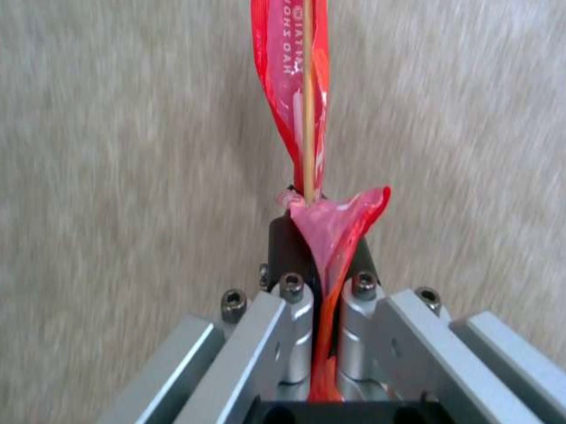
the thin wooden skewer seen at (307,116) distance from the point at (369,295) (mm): 70
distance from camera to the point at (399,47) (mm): 220
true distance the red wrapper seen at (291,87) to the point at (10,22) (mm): 217
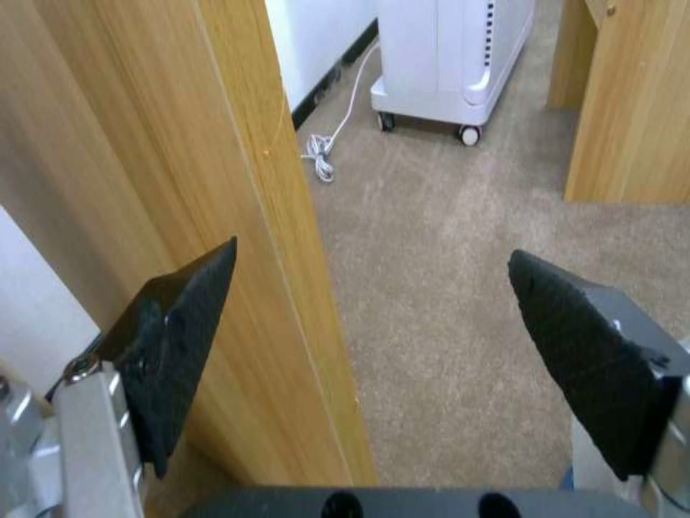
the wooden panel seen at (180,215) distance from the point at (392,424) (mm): 471
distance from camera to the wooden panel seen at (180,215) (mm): 158
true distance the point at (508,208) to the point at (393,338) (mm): 349
